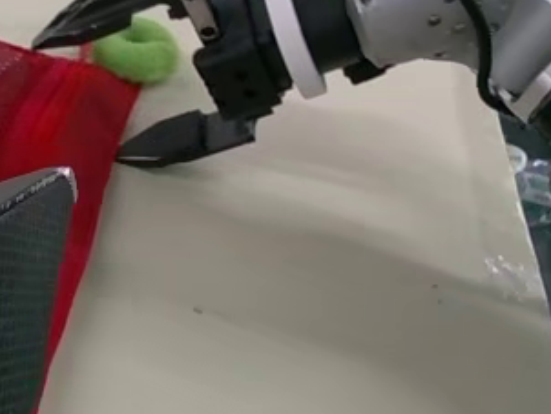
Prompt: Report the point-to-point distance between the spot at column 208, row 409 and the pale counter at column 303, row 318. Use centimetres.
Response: About 6.2 cm.

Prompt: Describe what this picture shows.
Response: A robot gripper with black fingers reaches over a pale surface towards a red fabric item and a fuzzy green ring, with part of a dark, textured finger at the left edge.

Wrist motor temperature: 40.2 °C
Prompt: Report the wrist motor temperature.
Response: The wrist motor temperature is 40.2 °C.

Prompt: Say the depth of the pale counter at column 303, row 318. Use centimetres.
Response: About 30.9 cm.

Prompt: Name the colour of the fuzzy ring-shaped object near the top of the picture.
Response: The fuzzy ring-shaped object is bright green.

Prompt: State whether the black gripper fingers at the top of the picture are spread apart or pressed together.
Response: The black gripper fingers are spread apart.

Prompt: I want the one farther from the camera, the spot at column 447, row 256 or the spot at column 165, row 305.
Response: The spot at column 447, row 256.

